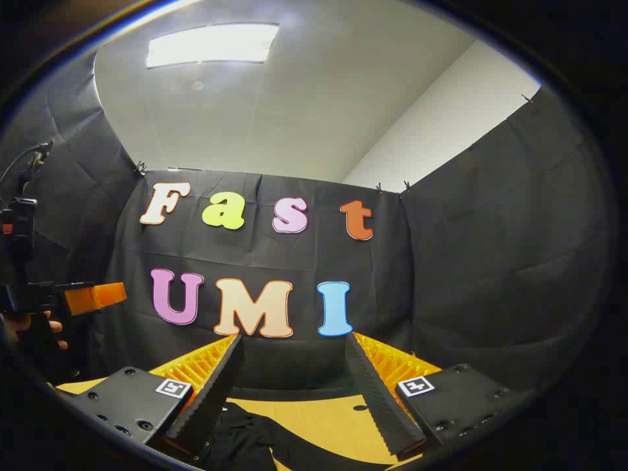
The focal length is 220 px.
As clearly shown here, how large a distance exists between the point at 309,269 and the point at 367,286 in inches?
12.20

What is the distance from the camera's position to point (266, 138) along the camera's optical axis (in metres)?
2.11

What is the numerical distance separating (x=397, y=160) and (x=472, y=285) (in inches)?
61.11

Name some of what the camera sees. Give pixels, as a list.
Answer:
- wooden table (328, 425)

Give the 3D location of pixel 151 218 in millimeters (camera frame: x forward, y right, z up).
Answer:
(976, -920, 138)

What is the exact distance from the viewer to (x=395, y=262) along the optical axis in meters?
1.11

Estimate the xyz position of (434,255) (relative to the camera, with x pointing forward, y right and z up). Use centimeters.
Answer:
(99.1, 63.0, -9.9)

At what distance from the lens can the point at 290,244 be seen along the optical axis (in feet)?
3.51

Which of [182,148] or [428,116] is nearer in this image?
[428,116]

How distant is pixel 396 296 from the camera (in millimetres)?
1018

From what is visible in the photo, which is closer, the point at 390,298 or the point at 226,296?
the point at 226,296

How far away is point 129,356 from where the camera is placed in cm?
57.5

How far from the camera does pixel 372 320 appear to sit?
0.94 meters

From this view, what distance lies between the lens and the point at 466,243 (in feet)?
2.69

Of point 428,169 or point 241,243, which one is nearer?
point 241,243

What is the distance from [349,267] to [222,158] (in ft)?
6.93

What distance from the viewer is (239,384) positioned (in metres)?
0.69

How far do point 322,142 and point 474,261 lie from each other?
2127mm
